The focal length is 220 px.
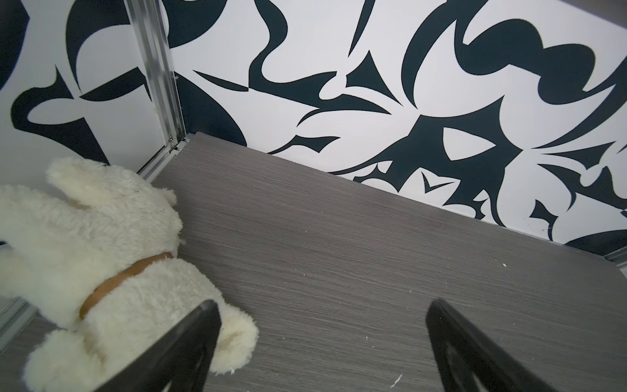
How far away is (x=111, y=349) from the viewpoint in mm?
167

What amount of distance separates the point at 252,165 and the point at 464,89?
424 mm

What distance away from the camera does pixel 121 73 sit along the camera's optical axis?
0.348m

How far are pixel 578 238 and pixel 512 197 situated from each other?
257 mm

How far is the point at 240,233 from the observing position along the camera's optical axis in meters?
0.360

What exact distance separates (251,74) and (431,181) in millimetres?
451

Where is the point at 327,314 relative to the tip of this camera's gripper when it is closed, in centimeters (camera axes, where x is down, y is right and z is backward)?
(11.9, 1.3, -22.2)

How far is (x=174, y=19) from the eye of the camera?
0.365m

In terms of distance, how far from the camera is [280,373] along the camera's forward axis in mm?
262

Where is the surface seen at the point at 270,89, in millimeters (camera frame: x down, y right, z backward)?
(-181, -93, -425)

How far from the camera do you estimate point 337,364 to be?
0.283 m

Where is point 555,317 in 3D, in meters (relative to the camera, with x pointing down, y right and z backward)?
(0.233, 0.461, -0.424)

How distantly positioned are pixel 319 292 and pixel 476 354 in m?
0.287

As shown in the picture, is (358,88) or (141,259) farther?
(358,88)

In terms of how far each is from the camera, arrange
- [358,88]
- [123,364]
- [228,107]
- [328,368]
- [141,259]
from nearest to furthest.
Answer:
1. [123,364]
2. [141,259]
3. [328,368]
4. [358,88]
5. [228,107]

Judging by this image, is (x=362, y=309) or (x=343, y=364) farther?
(x=362, y=309)

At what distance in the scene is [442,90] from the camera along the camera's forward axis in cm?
39.4

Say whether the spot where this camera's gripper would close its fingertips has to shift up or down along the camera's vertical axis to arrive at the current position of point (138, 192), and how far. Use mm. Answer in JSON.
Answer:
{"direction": "up", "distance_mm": 47}

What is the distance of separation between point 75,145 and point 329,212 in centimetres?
39.9

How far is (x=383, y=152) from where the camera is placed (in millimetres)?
488

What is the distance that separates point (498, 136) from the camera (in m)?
0.436

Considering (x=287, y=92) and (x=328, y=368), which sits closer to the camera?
(x=328, y=368)

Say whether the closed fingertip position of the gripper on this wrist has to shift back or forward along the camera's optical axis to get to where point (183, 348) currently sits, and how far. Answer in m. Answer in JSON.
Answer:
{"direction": "back", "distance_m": 0.020}

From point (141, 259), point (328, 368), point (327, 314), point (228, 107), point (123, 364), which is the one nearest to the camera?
point (123, 364)

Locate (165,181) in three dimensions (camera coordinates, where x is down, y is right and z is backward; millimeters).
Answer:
(-14, -270, -386)

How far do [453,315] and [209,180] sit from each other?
1.382 ft

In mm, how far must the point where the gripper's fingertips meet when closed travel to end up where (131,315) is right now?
184
